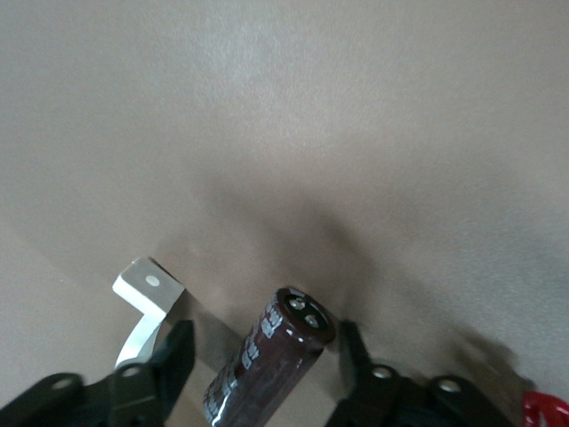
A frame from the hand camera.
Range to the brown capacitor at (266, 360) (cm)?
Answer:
It's roughly 13.1 cm from the lens.
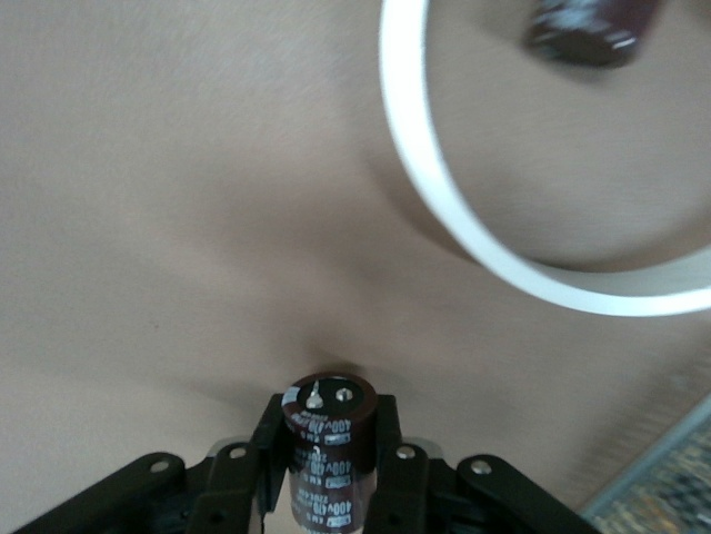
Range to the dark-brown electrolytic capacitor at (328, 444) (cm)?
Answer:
It's roughly 12.8 cm from the lens.
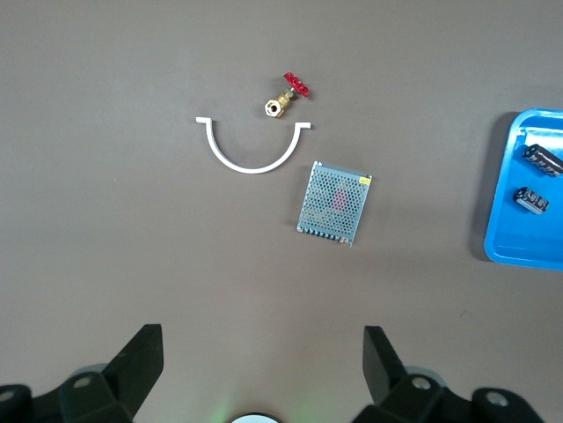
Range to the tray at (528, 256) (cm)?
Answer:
It's roughly 60.7 cm from the lens.
